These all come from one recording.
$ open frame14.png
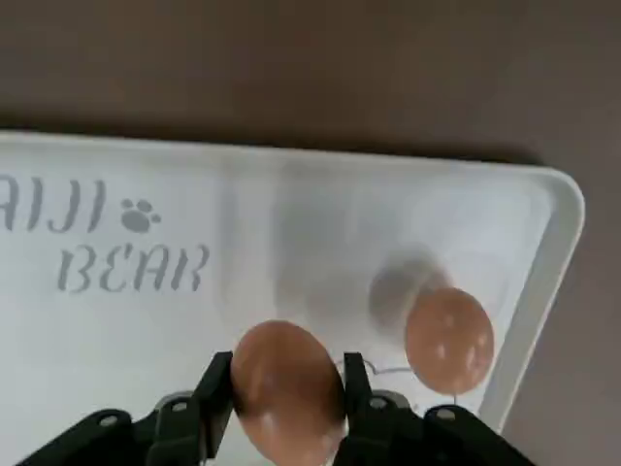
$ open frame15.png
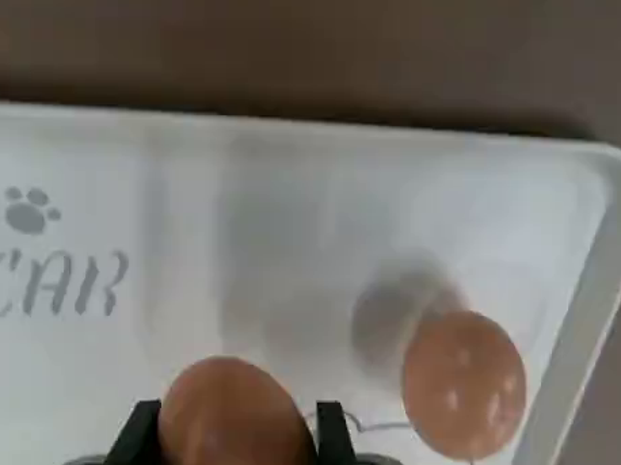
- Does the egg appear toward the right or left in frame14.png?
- Right
